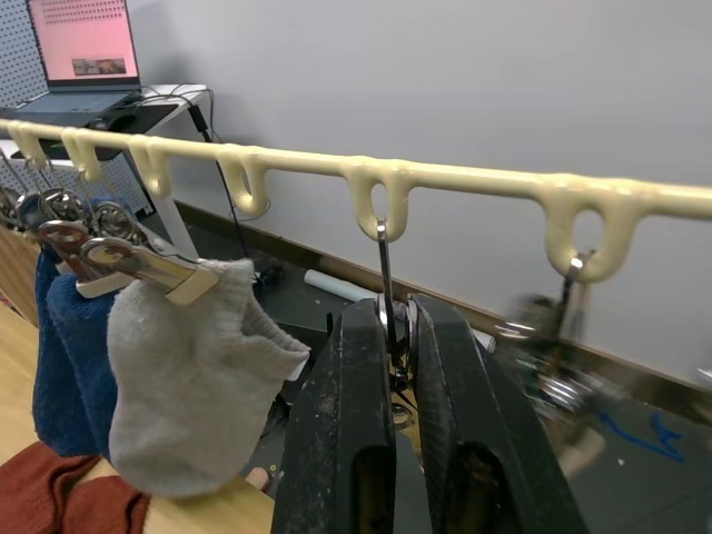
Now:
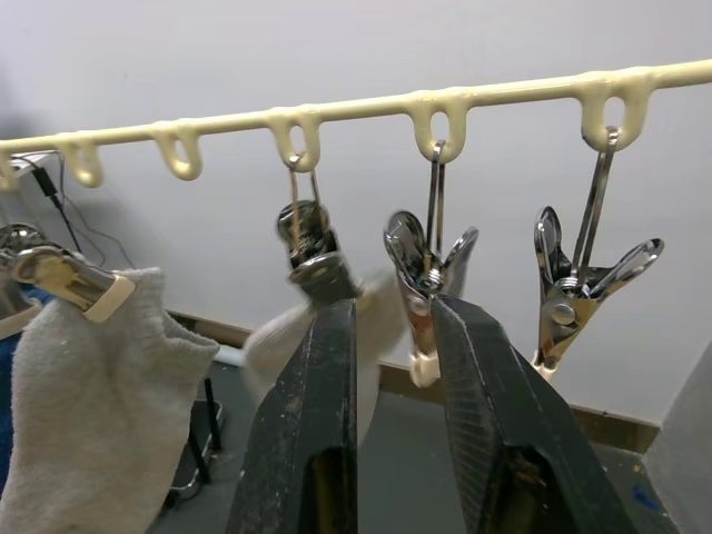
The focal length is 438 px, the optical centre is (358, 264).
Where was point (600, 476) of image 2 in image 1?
on the gripper
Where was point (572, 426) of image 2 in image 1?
on the gripper
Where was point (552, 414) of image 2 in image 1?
on the gripper
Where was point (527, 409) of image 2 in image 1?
on the gripper
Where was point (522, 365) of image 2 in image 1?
on the gripper
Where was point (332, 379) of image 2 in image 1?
on the gripper
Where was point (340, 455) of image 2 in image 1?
on the gripper
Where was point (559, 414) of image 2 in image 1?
on the gripper
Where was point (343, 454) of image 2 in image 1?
on the gripper
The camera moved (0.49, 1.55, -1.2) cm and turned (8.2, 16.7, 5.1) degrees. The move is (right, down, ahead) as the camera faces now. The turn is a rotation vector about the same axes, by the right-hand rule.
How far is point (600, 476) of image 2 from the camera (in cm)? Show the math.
Match in image 1: it moves with the camera, so can't triangulate
Estimated depth ~ 6.1 cm
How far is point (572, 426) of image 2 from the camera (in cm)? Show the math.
Match in image 1: it moves with the camera, so can't triangulate
Estimated depth ~ 6.6 cm
